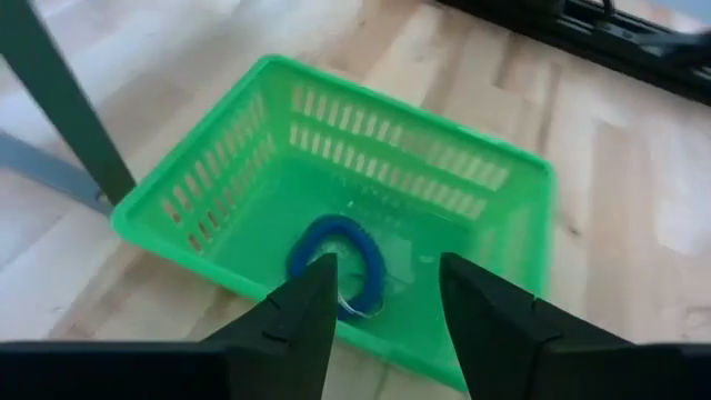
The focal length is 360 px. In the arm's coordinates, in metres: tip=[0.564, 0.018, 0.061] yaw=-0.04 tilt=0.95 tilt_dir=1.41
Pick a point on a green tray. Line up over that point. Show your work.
Green tray: pixel (307, 148)
Spot straight below the gripper: (355, 328)
Error right in the image: about -0.031 m
Error up in the image: about 0.099 m
Image right, in the arm's axes = (cos(yaw), sin(yaw)) = (cos(-0.04), sin(-0.04)) = (0.999, -0.040)
Image up, in the arm's axes = (-sin(yaw), cos(yaw)) = (0.040, 0.999)
Move = error right * image right + error up * image up = -0.031 * (0.999, -0.040) + 0.099 * (0.040, 0.999) = (-0.027, 0.100) m
Target = tip + move = (0.564, 0.018) + (-0.027, 0.100) = (0.537, 0.118) m
Length of the move = sqrt((-0.027)^2 + 0.100^2) = 0.104 m
Lined up already (within 0.02 m)? 0.104 >= 0.02, so no
